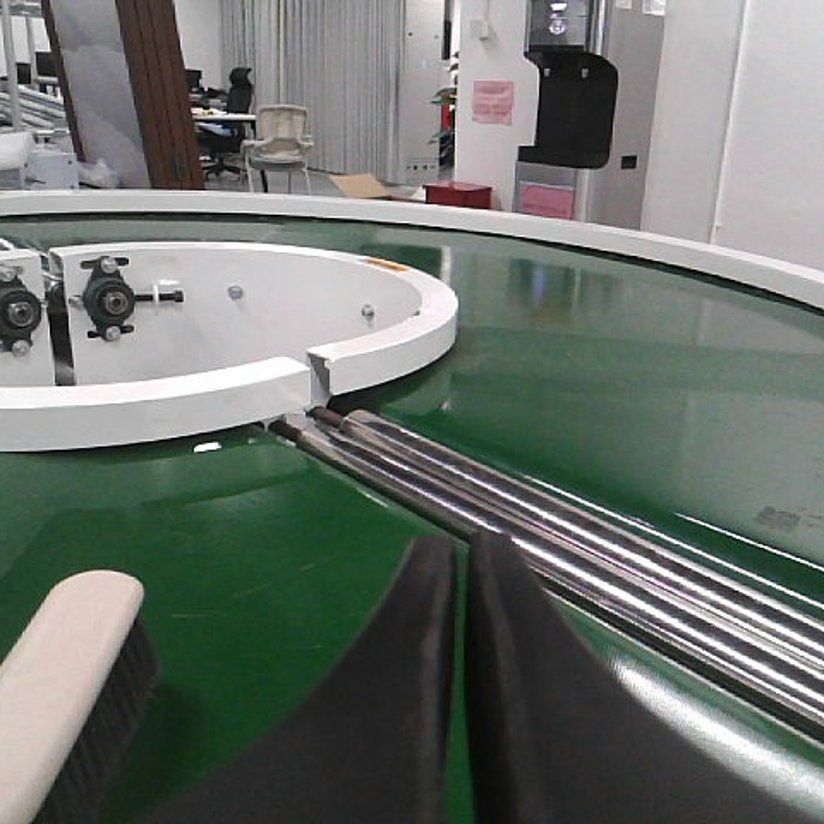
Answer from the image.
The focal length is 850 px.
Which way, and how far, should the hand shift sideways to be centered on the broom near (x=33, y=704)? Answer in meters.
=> 0.136 m to the left or so.
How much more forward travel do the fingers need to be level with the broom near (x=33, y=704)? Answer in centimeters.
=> Around 12.1 cm to go.
